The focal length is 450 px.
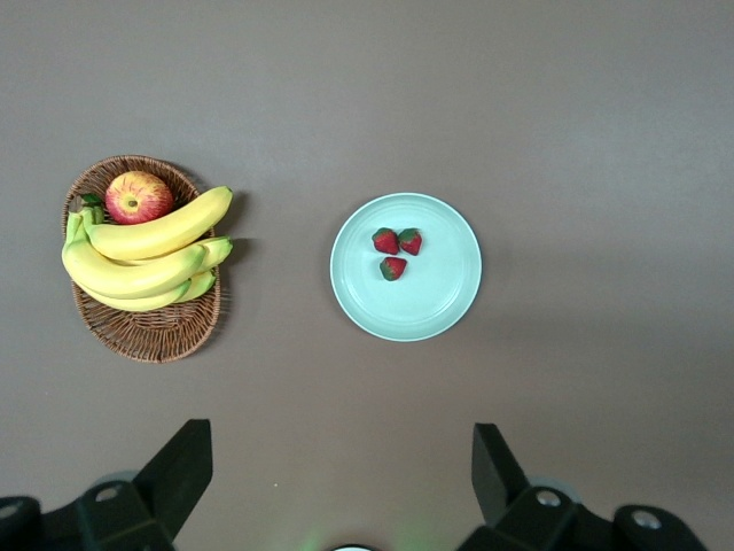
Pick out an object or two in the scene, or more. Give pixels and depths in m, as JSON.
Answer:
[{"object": "plate", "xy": [442, 293], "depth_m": 0.611}]

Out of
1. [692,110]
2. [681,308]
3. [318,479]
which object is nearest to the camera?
[692,110]

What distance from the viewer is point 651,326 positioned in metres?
0.615

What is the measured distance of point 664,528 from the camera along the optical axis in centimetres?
9.3

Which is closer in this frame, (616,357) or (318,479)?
(616,357)

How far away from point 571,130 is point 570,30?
0.120 meters

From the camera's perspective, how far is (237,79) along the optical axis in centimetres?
57.3

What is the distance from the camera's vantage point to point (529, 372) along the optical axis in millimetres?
635

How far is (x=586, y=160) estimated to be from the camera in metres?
0.577

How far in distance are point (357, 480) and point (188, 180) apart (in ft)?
1.626

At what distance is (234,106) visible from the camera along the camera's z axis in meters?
0.579

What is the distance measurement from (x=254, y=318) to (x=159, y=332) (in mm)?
136

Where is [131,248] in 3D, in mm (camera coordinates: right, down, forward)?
(-284, -38, 525)

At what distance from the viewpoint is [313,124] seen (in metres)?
0.581

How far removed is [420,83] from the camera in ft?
1.858

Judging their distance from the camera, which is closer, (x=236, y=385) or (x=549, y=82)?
(x=549, y=82)

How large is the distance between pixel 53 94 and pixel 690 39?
818 mm

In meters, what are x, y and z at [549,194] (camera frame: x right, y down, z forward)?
(0.238, -0.114, 0.587)
